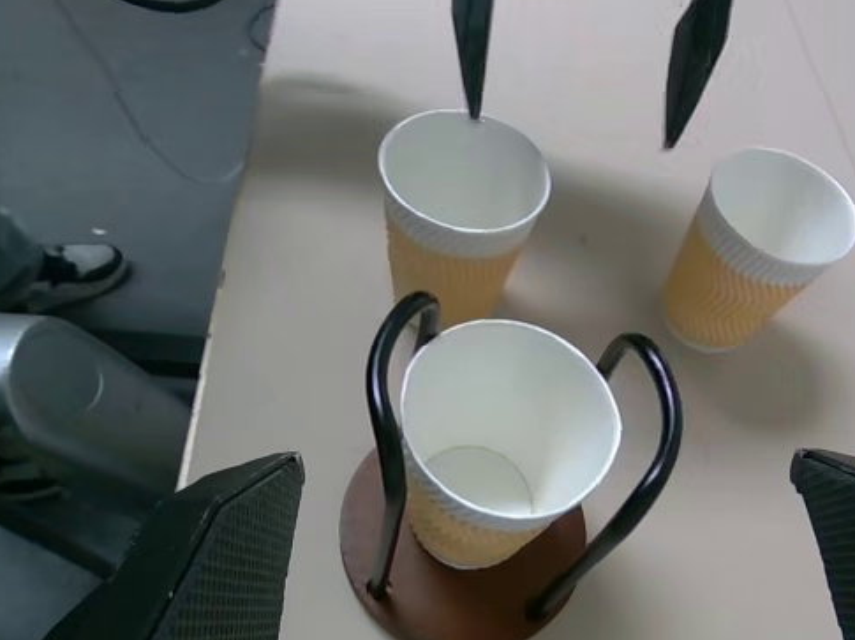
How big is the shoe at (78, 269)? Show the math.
Actual size ~ 14.5 cm
Endpoints: (34, 283), (122, 257)
Size in the image = sqrt((122 - 34)**2 + (283 - 257)**2) = 92 px
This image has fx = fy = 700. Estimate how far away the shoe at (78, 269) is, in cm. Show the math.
Distance = focal length * actual size / size in the image = 700 * 14.5 / 92 = 110.3 cm
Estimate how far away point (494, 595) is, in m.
0.281
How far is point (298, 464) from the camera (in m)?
0.102
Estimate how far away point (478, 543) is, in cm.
24.1
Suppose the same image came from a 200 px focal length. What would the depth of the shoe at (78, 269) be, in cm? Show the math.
Distance = focal length * actual size / size in the image = 200 * 14.5 / 92 = 31.5 cm
